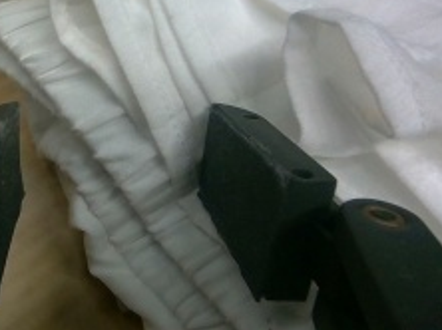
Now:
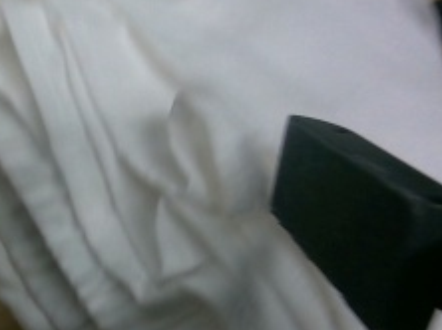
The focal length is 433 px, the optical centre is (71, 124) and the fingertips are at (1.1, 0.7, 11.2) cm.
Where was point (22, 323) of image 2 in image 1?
[124, 298]
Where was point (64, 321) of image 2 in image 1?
[171, 293]
